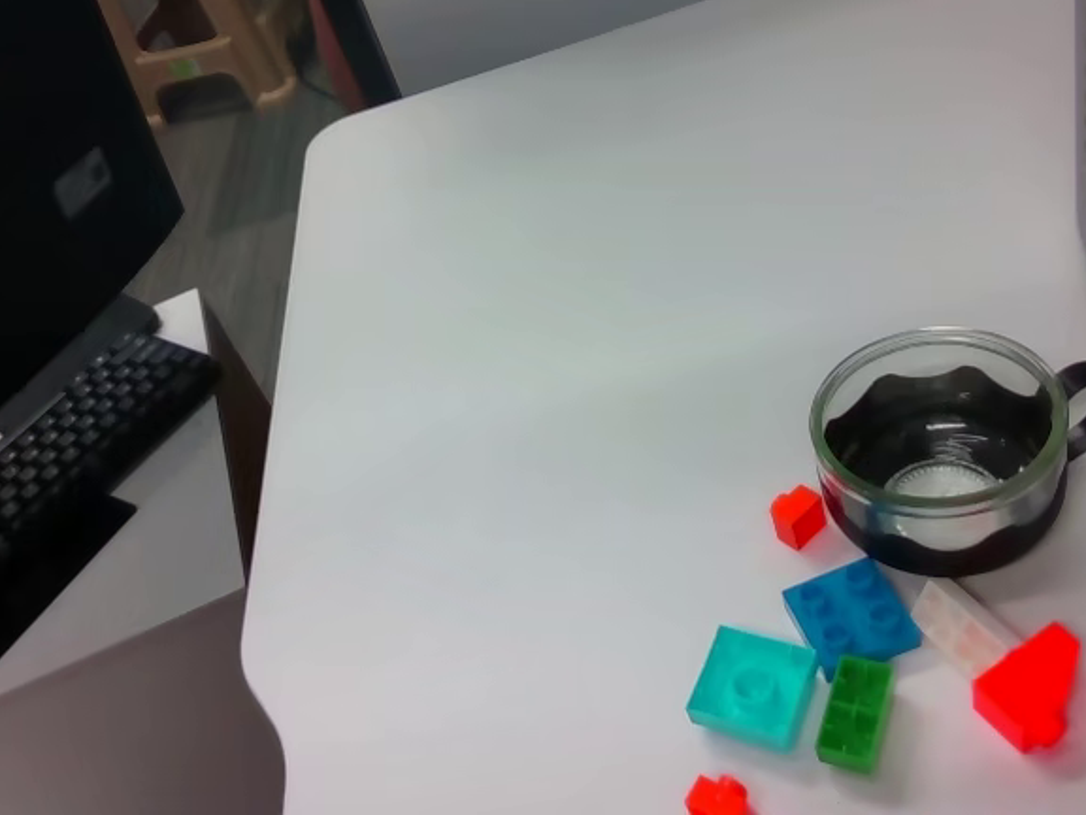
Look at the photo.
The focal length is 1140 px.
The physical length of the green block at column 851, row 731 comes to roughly 1.3 inches.
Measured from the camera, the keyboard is 31.8 inches away.
